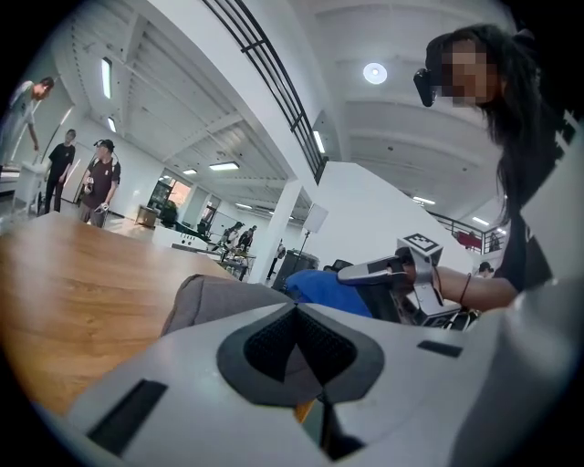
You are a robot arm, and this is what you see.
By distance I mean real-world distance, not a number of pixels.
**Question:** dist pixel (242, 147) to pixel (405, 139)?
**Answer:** ~5.25 meters

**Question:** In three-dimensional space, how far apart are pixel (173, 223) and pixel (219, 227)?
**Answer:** I'd say 2.15 meters.

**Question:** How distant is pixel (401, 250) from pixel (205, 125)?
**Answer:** About 3.41 meters apart.

